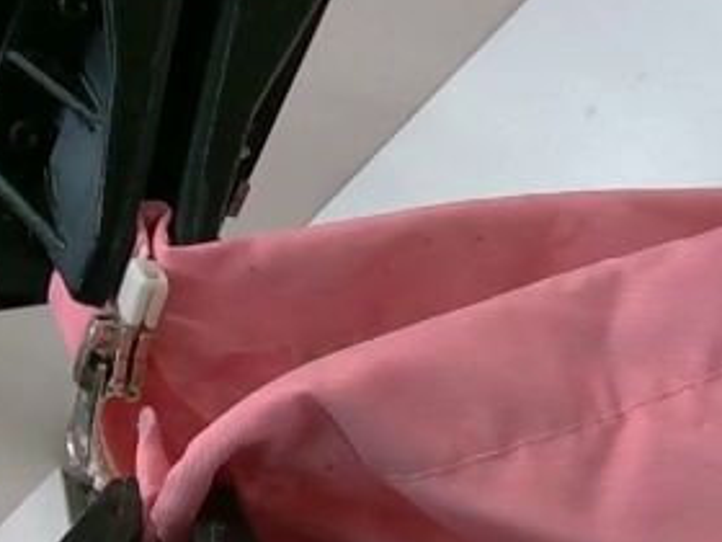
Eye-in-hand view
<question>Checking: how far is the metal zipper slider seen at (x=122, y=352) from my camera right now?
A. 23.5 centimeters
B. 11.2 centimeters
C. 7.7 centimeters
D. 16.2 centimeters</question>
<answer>D</answer>
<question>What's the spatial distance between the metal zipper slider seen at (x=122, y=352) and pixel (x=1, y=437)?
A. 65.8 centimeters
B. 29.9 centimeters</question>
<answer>A</answer>
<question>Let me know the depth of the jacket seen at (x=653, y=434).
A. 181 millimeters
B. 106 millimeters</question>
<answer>A</answer>
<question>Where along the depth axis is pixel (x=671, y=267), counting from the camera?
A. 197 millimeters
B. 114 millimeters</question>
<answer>A</answer>
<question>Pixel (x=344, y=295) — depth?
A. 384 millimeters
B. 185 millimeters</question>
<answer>B</answer>
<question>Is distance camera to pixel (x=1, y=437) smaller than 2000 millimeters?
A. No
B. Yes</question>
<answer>B</answer>
